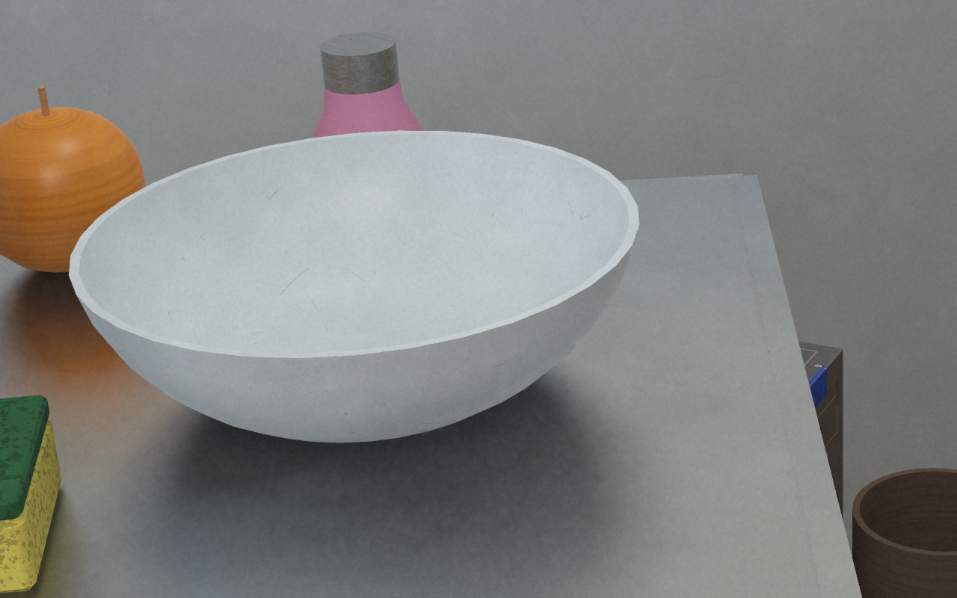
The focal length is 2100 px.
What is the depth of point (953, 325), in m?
1.281
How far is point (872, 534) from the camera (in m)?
0.881
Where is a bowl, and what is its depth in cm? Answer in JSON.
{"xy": [357, 279], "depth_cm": 70.2}
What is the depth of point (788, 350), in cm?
65.4
